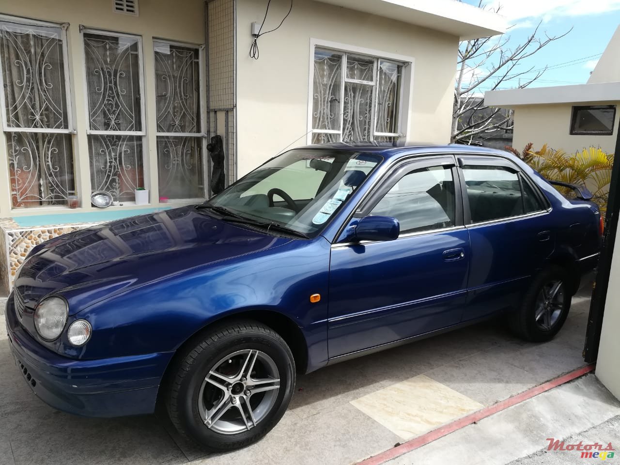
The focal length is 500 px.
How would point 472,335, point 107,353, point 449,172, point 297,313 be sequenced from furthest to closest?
1. point 472,335
2. point 449,172
3. point 297,313
4. point 107,353

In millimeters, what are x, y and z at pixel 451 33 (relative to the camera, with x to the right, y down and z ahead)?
(2528, -3556, 8867)

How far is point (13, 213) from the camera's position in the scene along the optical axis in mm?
5938

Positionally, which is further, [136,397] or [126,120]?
[126,120]

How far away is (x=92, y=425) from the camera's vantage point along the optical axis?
3.08m

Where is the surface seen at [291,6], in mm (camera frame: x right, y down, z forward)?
(-257, -3115, 6852)

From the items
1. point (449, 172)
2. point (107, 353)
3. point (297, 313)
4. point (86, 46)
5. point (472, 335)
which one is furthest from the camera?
point (86, 46)

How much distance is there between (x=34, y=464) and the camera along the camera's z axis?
2.71 metres

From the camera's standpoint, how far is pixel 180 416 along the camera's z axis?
103 inches

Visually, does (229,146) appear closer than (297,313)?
No

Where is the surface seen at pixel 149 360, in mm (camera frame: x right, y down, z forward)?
(-807, 646, 2506)

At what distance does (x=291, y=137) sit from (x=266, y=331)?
16.1 ft

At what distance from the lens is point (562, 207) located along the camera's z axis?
14.6 feet

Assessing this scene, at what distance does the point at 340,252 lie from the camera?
10.2 feet

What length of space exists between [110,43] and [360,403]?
5.53 meters

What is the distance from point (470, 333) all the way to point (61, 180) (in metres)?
5.24

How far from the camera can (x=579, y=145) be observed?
8445 millimetres

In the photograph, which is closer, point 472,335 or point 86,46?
point 472,335

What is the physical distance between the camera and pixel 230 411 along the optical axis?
9.50ft

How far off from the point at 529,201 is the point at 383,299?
6.11 ft

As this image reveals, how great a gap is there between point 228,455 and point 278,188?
6.38 feet

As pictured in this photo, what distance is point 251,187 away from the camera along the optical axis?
13.3ft

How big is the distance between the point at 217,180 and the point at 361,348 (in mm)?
4257
